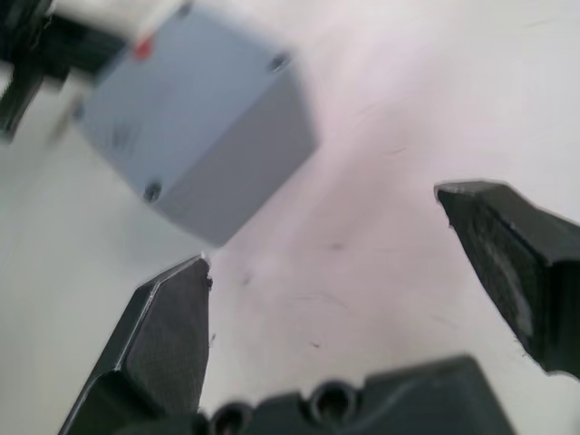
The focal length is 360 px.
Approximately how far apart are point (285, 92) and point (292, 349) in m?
0.10

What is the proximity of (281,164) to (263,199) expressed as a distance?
1.9cm

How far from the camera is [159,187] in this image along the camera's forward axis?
0.12m

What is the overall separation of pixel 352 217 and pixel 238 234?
0.05 meters

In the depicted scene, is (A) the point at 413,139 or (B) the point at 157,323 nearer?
(B) the point at 157,323

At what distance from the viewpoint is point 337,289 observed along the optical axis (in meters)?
0.15

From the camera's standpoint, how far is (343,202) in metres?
0.16

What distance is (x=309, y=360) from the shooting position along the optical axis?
0.14 meters

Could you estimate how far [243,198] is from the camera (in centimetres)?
15.1

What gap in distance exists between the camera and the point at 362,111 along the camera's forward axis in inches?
7.03

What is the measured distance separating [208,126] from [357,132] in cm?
8.1

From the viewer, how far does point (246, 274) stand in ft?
0.51

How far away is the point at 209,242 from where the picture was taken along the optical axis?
0.16 m

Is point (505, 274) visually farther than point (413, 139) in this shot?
No

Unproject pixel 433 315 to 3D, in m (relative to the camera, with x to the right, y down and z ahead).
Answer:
(0.055, 0.039, 0.138)

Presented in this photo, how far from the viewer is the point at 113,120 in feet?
0.43

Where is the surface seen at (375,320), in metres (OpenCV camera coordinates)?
(0.033, 0.041, 0.141)

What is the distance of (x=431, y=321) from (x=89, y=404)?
0.12 meters

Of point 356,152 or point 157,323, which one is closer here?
point 157,323

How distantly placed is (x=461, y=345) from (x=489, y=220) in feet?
0.26

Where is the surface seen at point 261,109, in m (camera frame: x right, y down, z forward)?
(-0.011, -0.037, 0.126)
